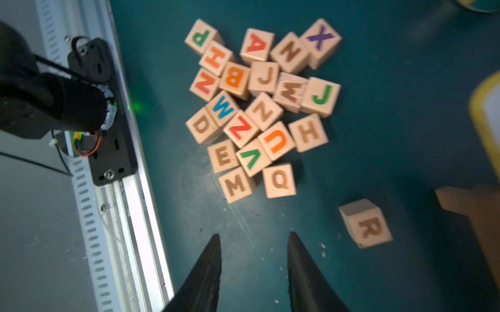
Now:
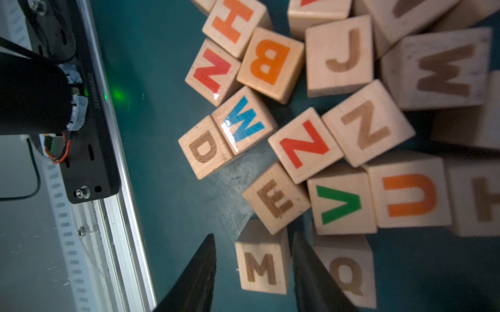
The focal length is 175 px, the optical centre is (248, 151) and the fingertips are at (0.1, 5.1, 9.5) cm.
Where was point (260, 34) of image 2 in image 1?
[229, 64]
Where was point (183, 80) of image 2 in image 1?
[188, 89]
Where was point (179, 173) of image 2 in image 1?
[181, 150]
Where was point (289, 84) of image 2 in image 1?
[244, 88]
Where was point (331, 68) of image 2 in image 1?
[259, 81]
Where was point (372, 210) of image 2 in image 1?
[266, 154]
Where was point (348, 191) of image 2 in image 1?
[253, 149]
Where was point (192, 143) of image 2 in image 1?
[195, 123]
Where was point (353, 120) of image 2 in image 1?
[257, 110]
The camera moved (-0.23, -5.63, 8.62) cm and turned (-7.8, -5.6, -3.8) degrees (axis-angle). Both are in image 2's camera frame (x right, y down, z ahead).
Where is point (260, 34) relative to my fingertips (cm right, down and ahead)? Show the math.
Match in image 1: (229, 64)
Lens distortion: small
Without the rotation = (229, 64) rotated by (7.8, 5.6, 3.8) degrees = (252, 32)
Shift in x = 252 − 260 = -8 px, too small to triangulate
Estimated depth ≈ 9.8 cm
Right of the camera ≈ 0.6 cm
Down from the camera ≈ -6.1 cm
From the fingertips = (right, down, depth) − fingertips = (0.6, -6.1, 9.8) − (0.1, 5.1, 9.5) = (0.5, -11.2, 0.3) cm
Would the fingertips close on that exact spot? no
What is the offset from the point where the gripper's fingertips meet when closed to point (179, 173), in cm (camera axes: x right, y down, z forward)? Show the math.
Match in image 1: (181, 150)
Lens distortion: small
Without the rotation = (181, 150) rotated by (7.8, 5.6, 3.8) degrees = (200, 123)
Shift in y = 123 − 173 = -50 px
Pixels from centre = 123 − 151 = -28 px
Depth = (focal length × move down − pixels from centre × move ahead) / shift = (175 × (-5.63) − (-28) × 8.62) / (-50) = (-985.25 − (-241.36)) / (-50) = -743.89 / (-50) = 14.9 cm
Right of the camera ≈ -5.9 cm
Down from the camera ≈ 1.7 cm
From the fingertips = (right, down, depth) − fingertips = (-5.9, 1.7, 14.9) − (0.1, 5.1, 9.5) = (-6.0, -3.4, 5.4) cm
Would the fingertips close on that exact spot? no
